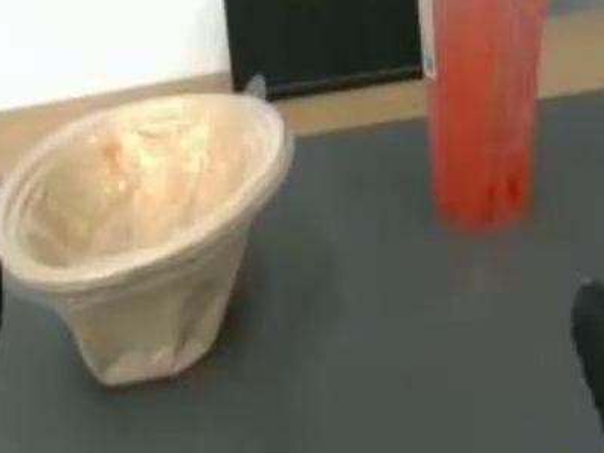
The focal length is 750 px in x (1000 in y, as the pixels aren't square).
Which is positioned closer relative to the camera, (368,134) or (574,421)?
(574,421)

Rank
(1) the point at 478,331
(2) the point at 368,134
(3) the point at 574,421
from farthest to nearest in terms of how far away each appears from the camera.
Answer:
(2) the point at 368,134 → (1) the point at 478,331 → (3) the point at 574,421

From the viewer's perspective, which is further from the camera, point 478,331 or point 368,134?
point 368,134

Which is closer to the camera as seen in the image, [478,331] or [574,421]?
[574,421]

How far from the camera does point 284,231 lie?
1.568ft

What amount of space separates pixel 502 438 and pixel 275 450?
0.292 feet

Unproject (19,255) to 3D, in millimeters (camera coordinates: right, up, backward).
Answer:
(-123, -9, -315)

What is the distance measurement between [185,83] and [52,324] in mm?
466

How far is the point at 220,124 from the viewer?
1.465 feet

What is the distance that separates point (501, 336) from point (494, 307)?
0.022m

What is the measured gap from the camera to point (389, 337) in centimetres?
36.2

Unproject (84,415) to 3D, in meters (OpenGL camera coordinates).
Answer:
(-0.102, -0.066, -0.338)

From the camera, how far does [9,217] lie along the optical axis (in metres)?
0.351

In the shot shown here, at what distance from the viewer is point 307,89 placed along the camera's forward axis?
2.431ft

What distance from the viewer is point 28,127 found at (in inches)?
31.39

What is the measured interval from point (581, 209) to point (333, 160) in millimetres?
184

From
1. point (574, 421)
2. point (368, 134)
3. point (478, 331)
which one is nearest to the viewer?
point (574, 421)

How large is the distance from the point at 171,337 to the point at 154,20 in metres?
0.586

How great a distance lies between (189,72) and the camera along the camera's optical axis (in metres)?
0.885

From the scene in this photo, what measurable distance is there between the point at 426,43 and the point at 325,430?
0.637 feet

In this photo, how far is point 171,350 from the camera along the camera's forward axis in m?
0.341

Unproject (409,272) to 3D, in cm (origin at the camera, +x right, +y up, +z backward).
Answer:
(5.7, -1.9, -41.1)

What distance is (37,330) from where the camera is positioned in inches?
16.07
